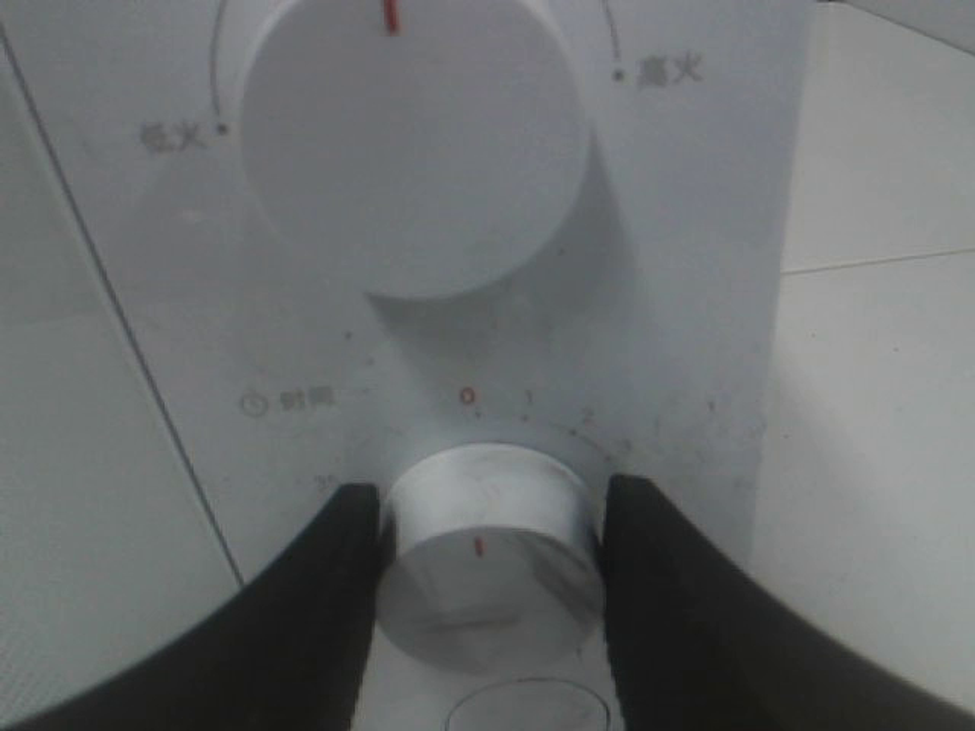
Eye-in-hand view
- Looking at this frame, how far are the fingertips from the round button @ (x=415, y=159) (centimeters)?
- 6.5 centimeters from the fingertips.
